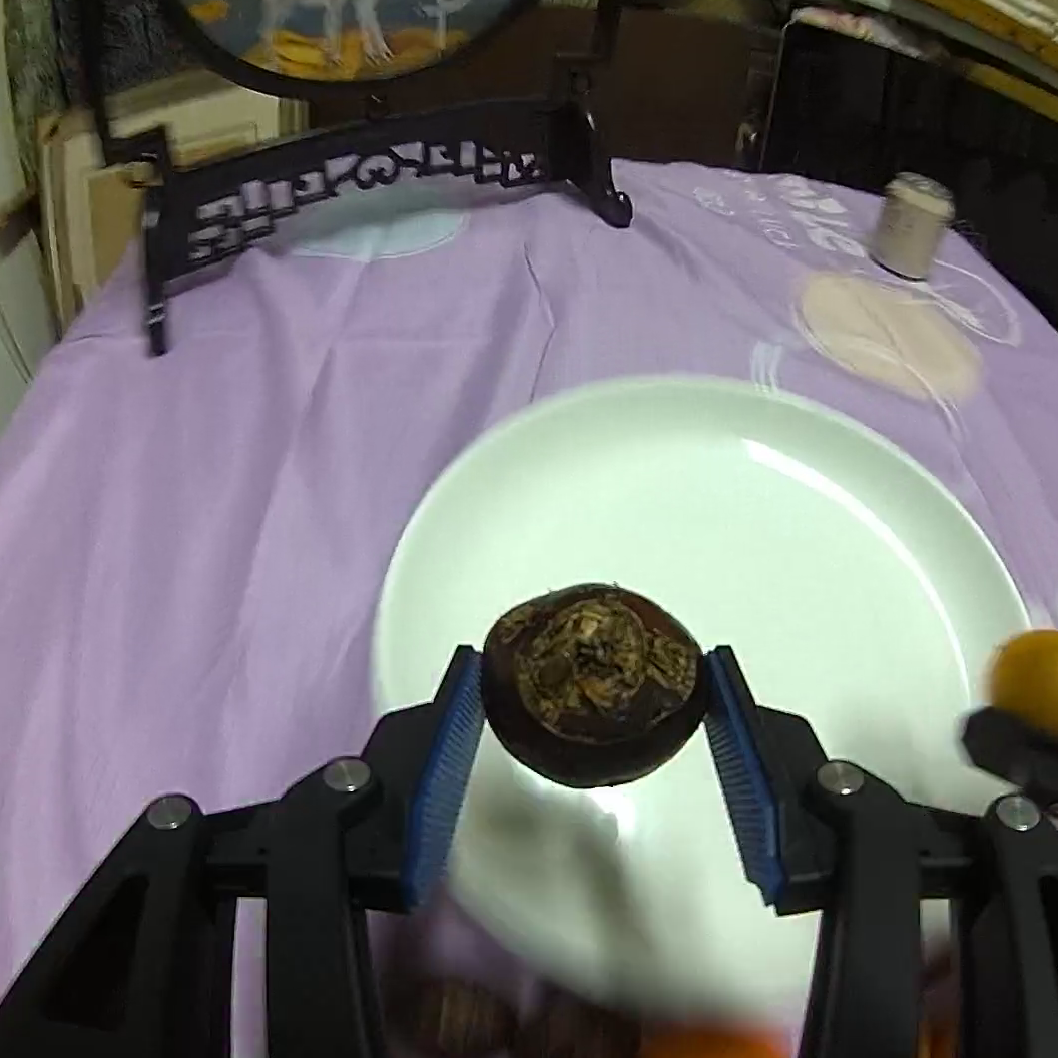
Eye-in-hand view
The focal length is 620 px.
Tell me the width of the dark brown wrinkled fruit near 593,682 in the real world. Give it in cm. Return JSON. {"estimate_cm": 4.1}
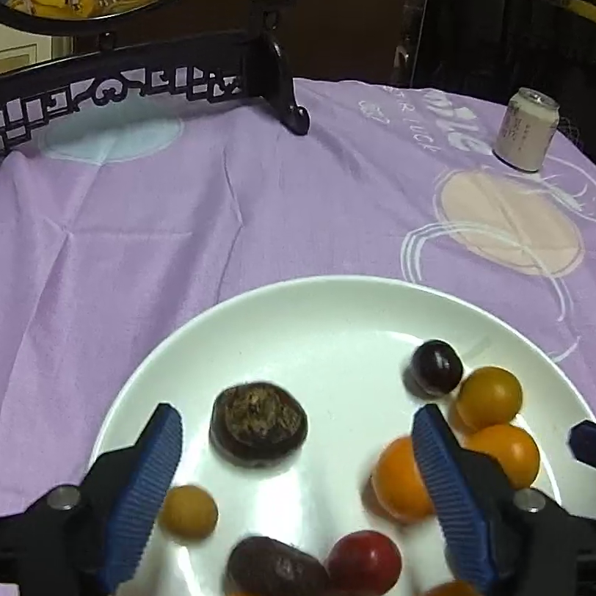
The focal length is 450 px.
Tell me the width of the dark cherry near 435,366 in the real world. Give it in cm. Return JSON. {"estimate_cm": 2.8}
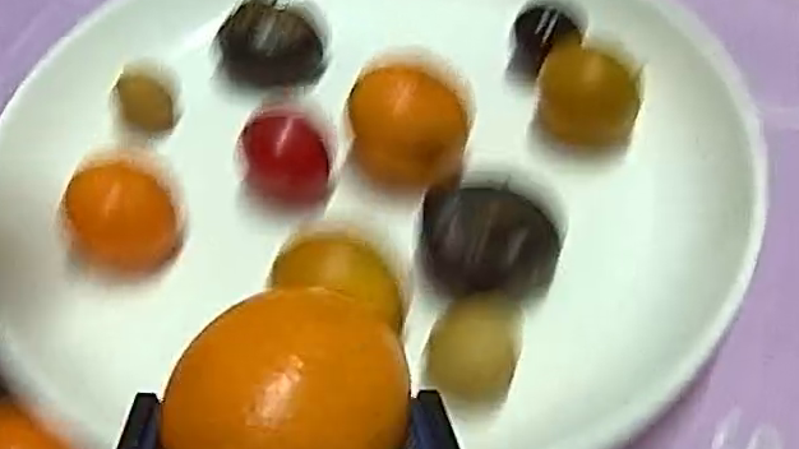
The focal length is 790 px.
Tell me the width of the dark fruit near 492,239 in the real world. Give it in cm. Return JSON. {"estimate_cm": 3.9}
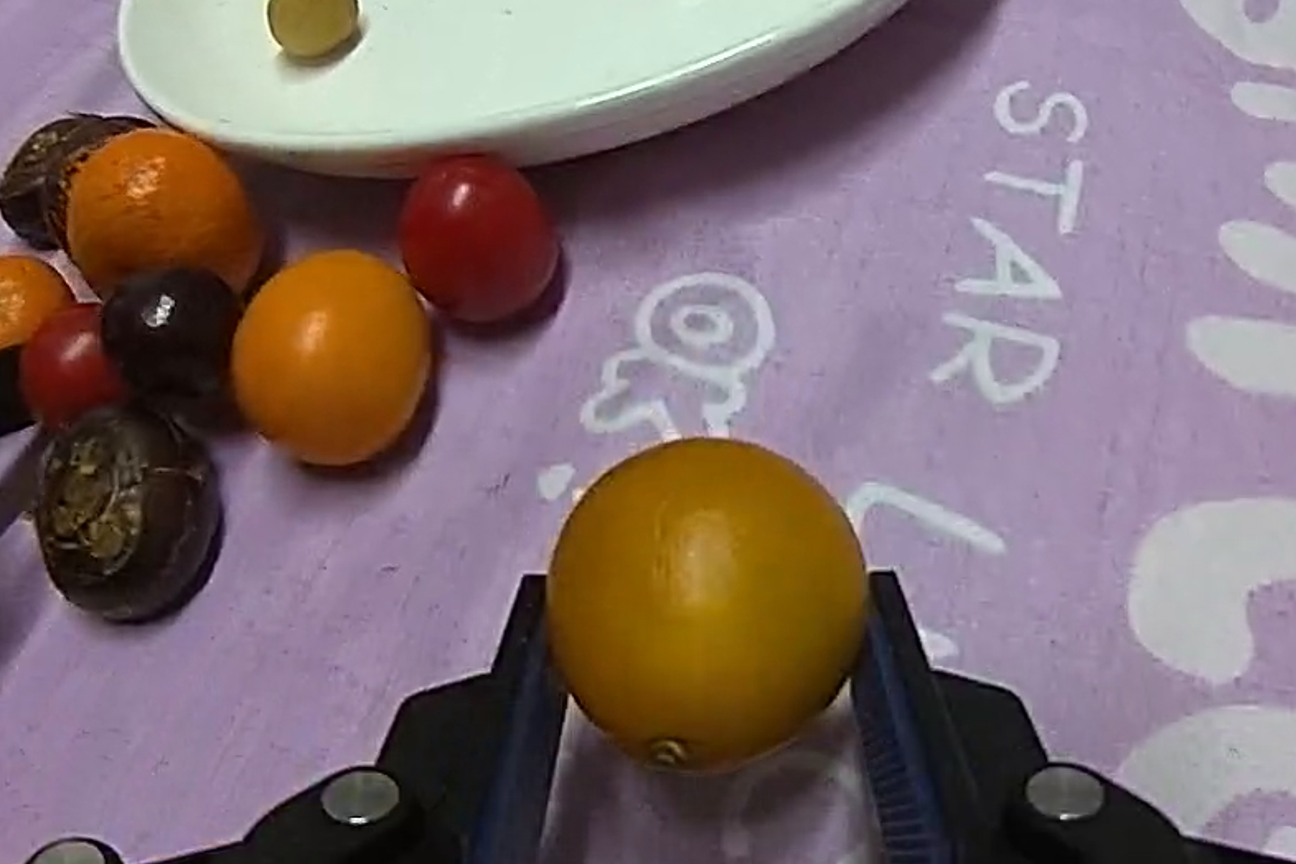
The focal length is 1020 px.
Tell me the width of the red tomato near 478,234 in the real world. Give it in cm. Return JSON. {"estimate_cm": 2.7}
